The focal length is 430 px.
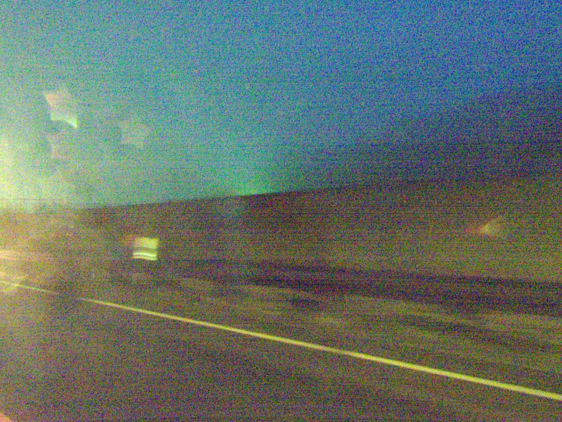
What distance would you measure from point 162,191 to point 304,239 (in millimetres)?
4365

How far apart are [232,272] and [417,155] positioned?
381 centimetres

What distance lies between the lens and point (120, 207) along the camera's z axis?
1243cm

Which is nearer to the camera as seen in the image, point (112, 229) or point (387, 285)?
point (387, 285)

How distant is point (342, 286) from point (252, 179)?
3.23 meters

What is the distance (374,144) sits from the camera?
7251mm

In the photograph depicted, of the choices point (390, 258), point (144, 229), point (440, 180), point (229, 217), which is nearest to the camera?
point (440, 180)

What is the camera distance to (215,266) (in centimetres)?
986

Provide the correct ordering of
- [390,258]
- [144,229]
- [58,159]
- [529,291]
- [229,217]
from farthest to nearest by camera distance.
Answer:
[144,229] → [229,217] → [390,258] → [529,291] → [58,159]

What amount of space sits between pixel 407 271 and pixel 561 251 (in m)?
2.08

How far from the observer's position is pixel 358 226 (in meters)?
7.60

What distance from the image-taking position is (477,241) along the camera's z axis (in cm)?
640

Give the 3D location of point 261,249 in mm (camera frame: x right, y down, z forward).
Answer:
(-415, 777, 8983)

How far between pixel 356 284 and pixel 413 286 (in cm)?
109

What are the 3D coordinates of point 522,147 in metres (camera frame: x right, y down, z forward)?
(3.27, -0.84, 6.07)

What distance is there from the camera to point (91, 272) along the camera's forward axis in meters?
13.6

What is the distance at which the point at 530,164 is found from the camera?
597 centimetres

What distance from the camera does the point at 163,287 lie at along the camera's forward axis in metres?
10.2

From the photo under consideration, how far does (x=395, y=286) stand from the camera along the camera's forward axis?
20.2 feet

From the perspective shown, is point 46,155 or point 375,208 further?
point 375,208

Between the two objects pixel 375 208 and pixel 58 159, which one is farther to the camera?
pixel 375 208

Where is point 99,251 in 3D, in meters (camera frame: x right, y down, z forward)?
(-5.65, 1.22, 13.26)

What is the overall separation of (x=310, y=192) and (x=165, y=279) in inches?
197
